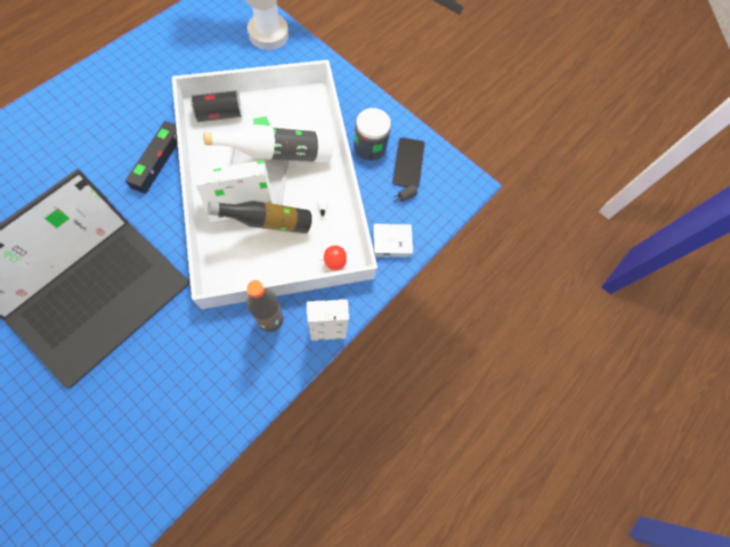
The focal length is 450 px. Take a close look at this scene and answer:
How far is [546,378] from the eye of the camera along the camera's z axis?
1.986 metres

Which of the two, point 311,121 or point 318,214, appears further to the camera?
point 311,121

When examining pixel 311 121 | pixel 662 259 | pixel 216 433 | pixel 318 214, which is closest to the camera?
pixel 216 433

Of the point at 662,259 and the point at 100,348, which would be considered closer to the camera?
the point at 100,348

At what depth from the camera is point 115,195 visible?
111.1 centimetres

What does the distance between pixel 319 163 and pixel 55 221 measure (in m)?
0.601

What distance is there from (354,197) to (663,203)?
1.991 meters

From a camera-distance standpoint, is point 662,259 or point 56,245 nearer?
point 56,245

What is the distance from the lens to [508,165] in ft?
7.734

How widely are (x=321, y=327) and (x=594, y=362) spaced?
159.9cm

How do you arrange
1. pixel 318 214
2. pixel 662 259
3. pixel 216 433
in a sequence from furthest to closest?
pixel 662 259
pixel 318 214
pixel 216 433

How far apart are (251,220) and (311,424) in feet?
3.700

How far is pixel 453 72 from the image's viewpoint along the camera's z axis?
254.7cm

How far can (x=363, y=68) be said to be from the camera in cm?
250.7

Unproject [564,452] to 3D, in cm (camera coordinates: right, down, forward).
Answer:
(82.4, 74.4, 188.4)

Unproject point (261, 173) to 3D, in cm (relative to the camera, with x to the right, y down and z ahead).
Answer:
(-22.7, -22.0, 100.0)

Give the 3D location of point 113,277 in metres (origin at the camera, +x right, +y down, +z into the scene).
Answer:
(-0.567, 0.009, 1.026)

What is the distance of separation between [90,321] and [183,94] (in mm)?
631

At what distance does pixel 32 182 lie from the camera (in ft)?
3.627

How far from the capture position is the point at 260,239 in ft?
3.594

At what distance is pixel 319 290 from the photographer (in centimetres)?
106.6

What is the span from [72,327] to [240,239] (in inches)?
15.81

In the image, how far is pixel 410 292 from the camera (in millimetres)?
2077
